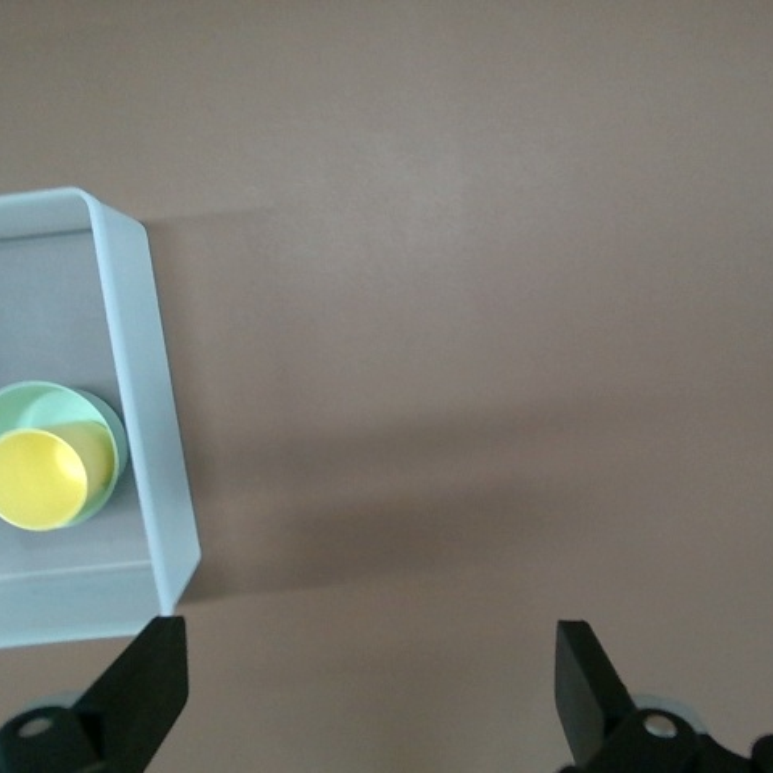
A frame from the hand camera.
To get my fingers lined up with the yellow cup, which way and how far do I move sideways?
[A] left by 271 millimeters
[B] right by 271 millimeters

[A] left by 271 millimeters

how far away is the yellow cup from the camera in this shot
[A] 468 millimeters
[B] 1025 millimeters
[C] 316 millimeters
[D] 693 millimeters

[A] 468 millimeters

